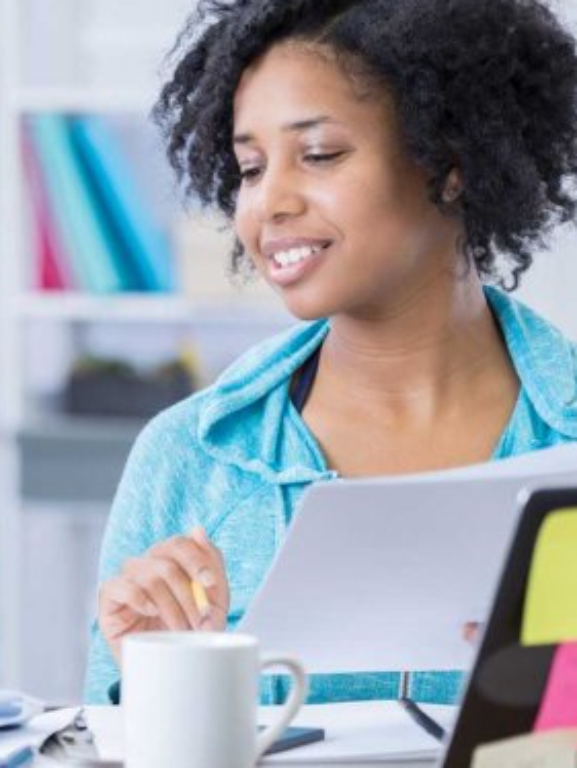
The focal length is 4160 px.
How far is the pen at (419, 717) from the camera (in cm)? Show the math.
Opposite edges: (400, 699), (444, 739)
True size across the line of sight ≈ 4.5 cm
Size in pixels = √((444 − 400)² + (739 − 699)²) = 59 px
Distance = focal length × true size / size in pixels = 4160 × 4.5 / 59 = 317.3 cm
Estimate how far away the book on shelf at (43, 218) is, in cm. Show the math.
Opposite edges: (24, 123), (52, 292)
True size across the line of sight ≈ 21.4 cm
Size in pixels = √((52 − 24)² + (292 − 123)²) = 171 px
Distance = focal length × true size / size in pixels = 4160 × 21.4 / 171 = 520.6 cm
